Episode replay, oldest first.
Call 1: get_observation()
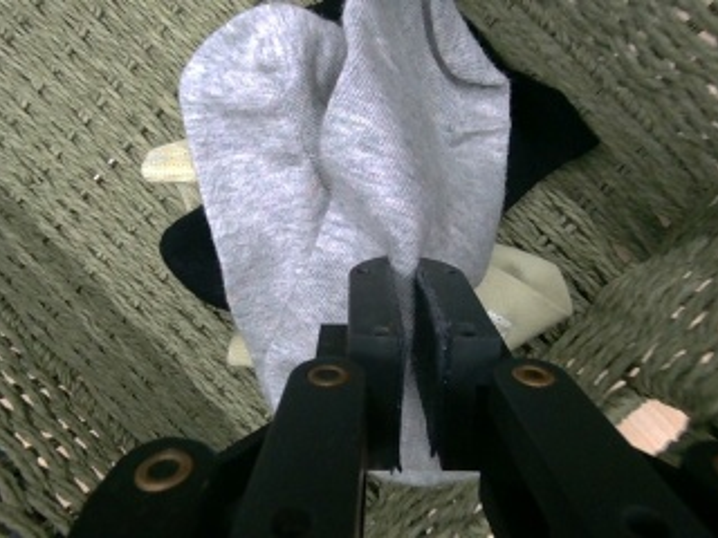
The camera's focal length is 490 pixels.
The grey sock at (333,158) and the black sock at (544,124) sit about one hundred four millimetres from each other.
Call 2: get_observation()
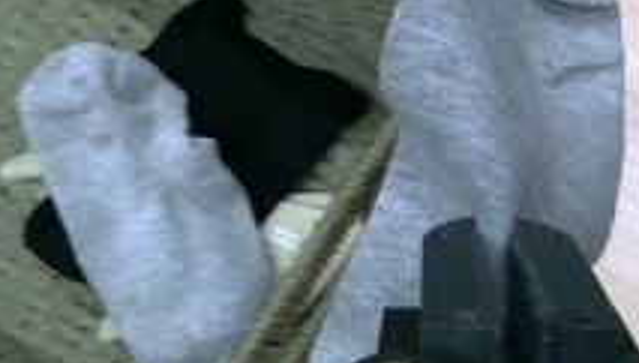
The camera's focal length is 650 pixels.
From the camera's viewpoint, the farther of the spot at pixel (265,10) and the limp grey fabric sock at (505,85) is the spot at pixel (265,10).
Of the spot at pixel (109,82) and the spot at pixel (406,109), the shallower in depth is the spot at pixel (406,109).
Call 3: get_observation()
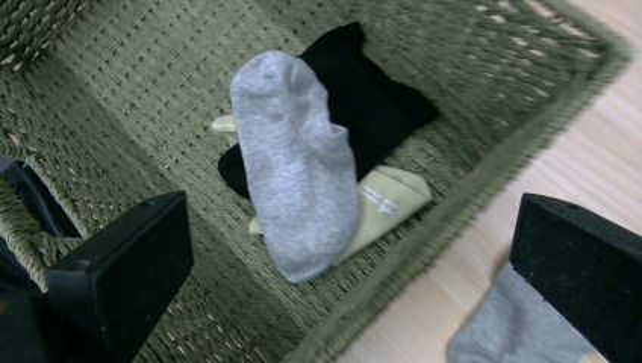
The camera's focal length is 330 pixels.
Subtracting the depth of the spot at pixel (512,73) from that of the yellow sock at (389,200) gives forty-eight millimetres.
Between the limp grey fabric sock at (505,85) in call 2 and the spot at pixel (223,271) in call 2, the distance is one hundred ninety-two millimetres.
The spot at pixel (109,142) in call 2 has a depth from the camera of two hundred eighty-six millimetres.
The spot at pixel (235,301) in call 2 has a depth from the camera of two hundred eighty-six millimetres.
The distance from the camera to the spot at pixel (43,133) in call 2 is two hundred eighty-eight millimetres.
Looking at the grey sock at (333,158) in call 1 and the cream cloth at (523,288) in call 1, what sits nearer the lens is the grey sock.
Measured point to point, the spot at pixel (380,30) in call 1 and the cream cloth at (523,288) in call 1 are one hundred five millimetres apart.
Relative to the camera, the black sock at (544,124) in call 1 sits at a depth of one hundred eighty-three millimetres.
